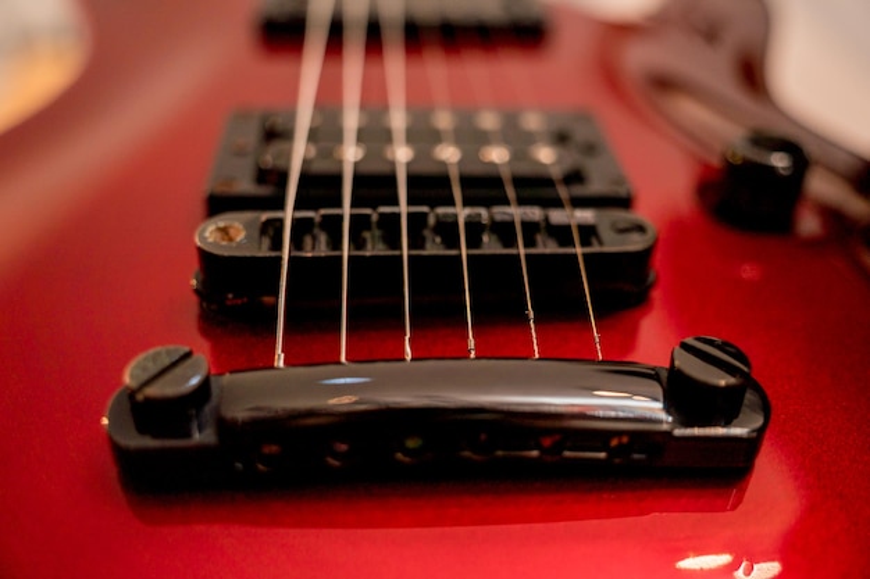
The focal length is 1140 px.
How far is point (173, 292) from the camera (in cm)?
20.9
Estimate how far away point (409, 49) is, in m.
0.30
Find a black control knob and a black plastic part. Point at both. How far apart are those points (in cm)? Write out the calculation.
Black control knob: pixel (758, 183), depth ≈ 22.9 cm
Black plastic part: pixel (435, 422), depth ≈ 17.1 cm
Gap across the image ≈ 7.7 cm
Depth gap = 22.9 - 17.1 = 5.8 cm
Distance = sqrt(gap across the image^2 + depth gap^2) = sqrt(7.7^2 + 5.8^2) = 9.6 cm
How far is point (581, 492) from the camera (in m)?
0.18
